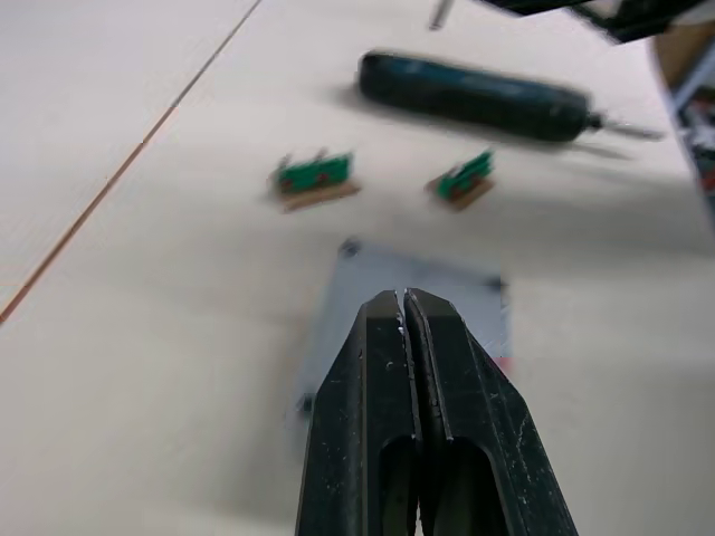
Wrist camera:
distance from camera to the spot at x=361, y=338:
7.2 centimeters
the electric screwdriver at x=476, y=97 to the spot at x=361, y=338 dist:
28.7 centimeters
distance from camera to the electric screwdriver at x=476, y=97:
31.3 centimeters
